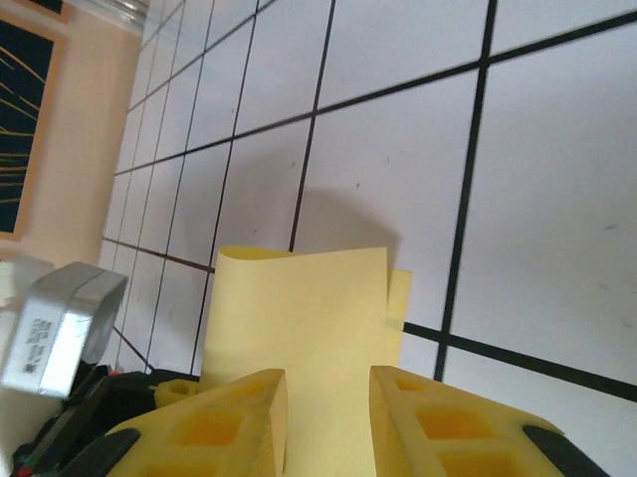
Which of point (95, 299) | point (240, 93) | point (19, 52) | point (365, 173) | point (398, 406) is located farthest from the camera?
point (19, 52)

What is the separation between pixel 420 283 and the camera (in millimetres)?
147

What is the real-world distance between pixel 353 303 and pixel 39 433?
141 mm

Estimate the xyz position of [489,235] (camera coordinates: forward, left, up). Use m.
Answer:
(0.130, -0.057, 0.003)

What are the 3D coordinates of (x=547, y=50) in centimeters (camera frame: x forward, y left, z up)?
(12.4, -7.3, 6.2)

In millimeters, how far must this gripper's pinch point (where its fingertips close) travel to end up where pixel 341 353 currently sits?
79

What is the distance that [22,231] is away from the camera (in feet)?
1.952

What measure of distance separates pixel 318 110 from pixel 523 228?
5.27 inches

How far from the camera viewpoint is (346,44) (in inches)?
8.10

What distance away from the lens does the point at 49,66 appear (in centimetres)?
60.9

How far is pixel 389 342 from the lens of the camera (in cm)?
15.5

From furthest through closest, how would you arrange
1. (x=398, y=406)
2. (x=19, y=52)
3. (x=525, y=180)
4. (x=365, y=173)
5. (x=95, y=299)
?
1. (x=19, y=52)
2. (x=365, y=173)
3. (x=95, y=299)
4. (x=525, y=180)
5. (x=398, y=406)

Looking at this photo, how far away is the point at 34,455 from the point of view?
14.7 centimetres

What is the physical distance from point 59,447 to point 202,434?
0.116 m

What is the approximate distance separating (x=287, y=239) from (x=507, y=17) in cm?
14.1

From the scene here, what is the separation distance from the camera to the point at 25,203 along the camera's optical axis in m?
0.596

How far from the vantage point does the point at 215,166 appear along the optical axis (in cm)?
31.3

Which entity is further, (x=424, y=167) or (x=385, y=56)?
(x=385, y=56)

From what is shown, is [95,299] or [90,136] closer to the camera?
[95,299]

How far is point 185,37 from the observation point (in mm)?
438

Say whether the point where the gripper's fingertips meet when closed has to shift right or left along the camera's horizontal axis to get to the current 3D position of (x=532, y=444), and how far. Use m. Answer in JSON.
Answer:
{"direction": "right", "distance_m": 0.030}

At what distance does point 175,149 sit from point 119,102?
0.363m

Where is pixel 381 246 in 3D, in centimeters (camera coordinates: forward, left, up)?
(16.5, -2.7, -0.2)

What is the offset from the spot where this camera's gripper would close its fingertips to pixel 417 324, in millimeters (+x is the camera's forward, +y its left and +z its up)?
(53, -35, 4)

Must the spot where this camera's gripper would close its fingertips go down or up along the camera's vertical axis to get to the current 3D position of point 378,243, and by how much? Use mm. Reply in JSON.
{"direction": "up", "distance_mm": 34}

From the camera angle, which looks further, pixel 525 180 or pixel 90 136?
pixel 90 136

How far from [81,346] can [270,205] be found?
12.6cm
